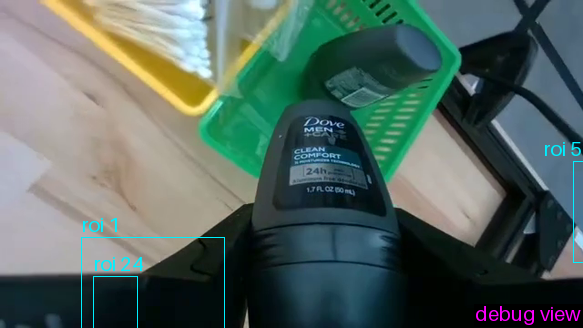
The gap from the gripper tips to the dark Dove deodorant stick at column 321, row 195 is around 3cm.
